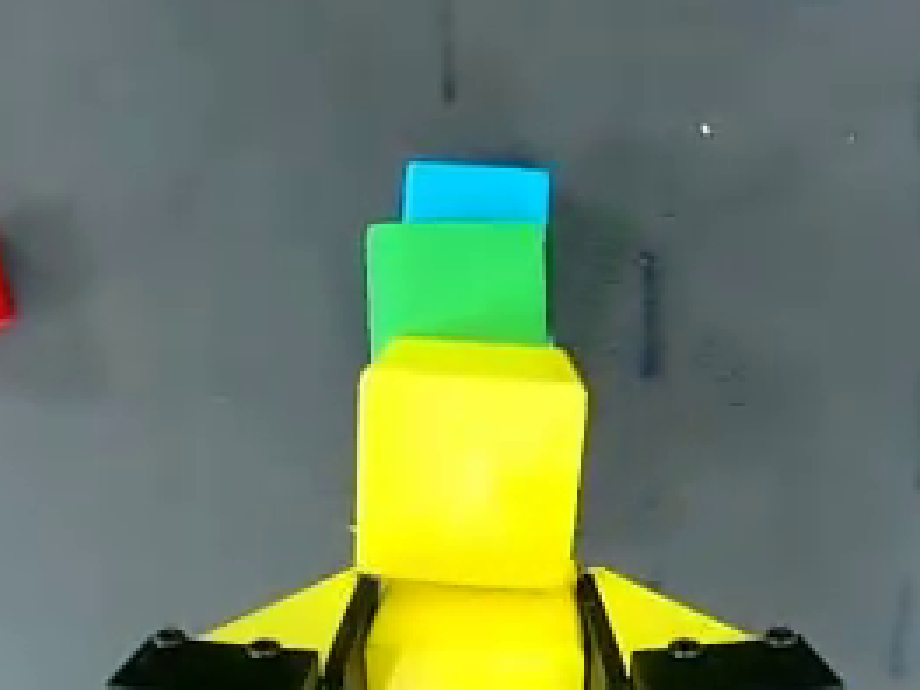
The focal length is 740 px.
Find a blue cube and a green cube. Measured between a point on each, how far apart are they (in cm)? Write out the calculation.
Blue cube: at (435, 187), depth ≈ 14.9 cm
Green cube: at (460, 281), depth ≈ 12.2 cm
Difference across the image ≈ 2.1 cm
Depth difference = 14.9 − 12.2 = 2.7 cm
Straight-line distance = √(difference across the image² + depth difference²) = √(2.1² + 2.7²) = 3.4 cm
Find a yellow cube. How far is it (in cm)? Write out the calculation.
Pixel: (466, 425)
Edges: (360, 456), (579, 470)
Size in pixels = √((579 − 360)² + (470 − 456)²) = 219 px
Physical size ≈ 2.9 cm
Depth = focal length × physical size / size in pixels = 740 × 2.9 / 219 = 9.8 cm
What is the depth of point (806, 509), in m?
0.187
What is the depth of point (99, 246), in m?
0.180
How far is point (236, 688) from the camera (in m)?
0.066
